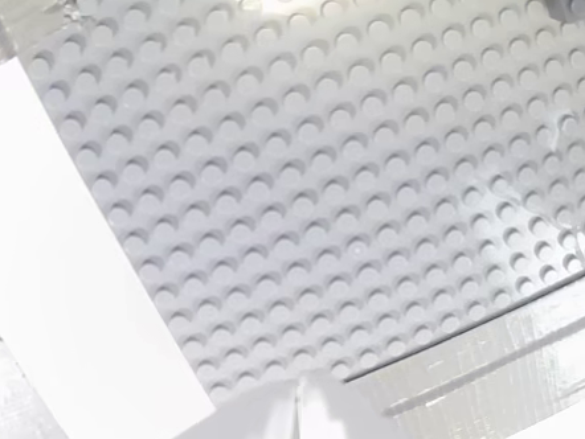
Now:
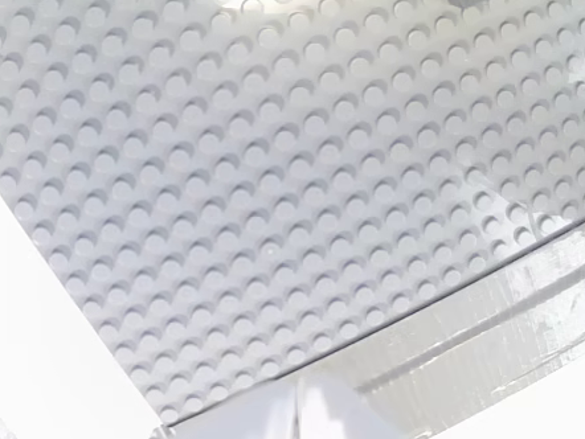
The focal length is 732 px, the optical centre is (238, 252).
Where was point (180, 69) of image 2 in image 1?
[286, 53]
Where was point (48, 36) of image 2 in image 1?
[149, 4]
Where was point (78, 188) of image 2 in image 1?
[165, 168]
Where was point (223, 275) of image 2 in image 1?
[306, 271]
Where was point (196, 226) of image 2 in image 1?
[285, 218]
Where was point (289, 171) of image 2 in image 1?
[385, 168]
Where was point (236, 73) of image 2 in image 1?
[342, 63]
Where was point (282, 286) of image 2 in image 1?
[365, 286]
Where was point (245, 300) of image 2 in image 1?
[326, 299]
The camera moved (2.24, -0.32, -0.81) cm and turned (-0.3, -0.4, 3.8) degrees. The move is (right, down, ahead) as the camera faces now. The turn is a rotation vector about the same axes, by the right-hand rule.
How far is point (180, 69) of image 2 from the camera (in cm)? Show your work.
Same point in image 1: (286, 53)
Lens distortion: too large to triangulate
Depth by eye ~ 16.5 cm
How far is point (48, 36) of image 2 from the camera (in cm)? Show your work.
Same point in image 1: (149, 4)
Lens distortion: too large to triangulate
Depth by eye ~ 15.8 cm
